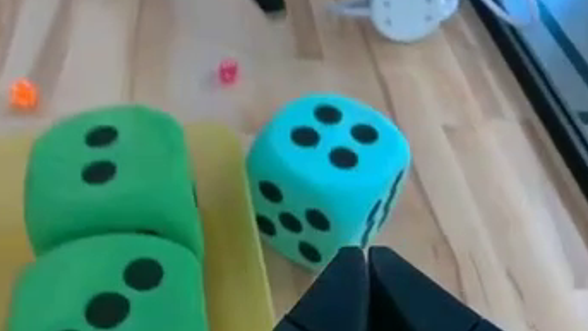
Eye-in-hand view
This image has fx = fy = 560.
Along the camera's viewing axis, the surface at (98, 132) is 28 centimeters out.
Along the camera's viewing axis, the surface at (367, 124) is 34 centimeters out.
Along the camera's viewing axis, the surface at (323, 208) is 31 centimeters out.
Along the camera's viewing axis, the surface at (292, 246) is 34 centimeters out.
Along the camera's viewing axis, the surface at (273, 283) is 35 centimeters out.
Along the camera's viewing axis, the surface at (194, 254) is 26 centimeters out.
